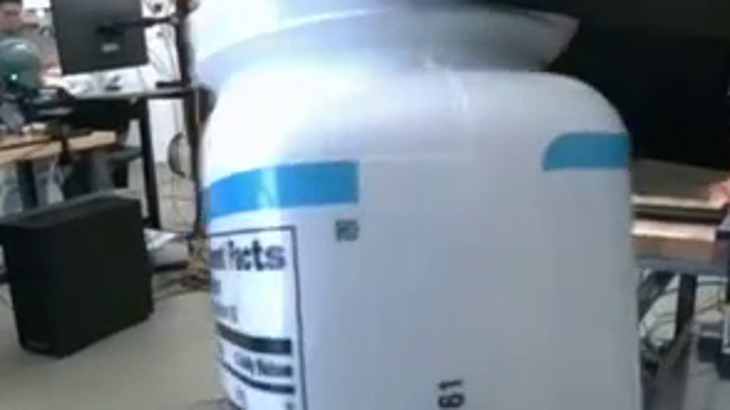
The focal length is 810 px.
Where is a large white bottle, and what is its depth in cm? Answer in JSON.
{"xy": [405, 351], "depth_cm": 6.7}
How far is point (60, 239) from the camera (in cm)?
326.5
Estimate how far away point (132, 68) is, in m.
3.902
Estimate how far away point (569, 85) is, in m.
0.071
